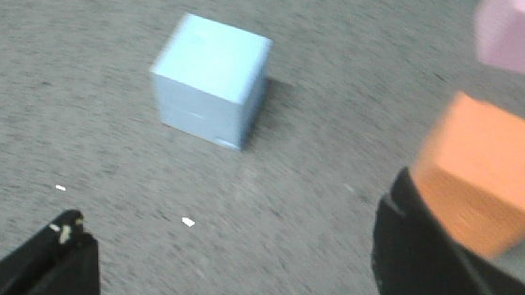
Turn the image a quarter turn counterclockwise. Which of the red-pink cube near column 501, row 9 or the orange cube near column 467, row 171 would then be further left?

the red-pink cube

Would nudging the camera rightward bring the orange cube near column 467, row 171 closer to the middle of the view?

yes

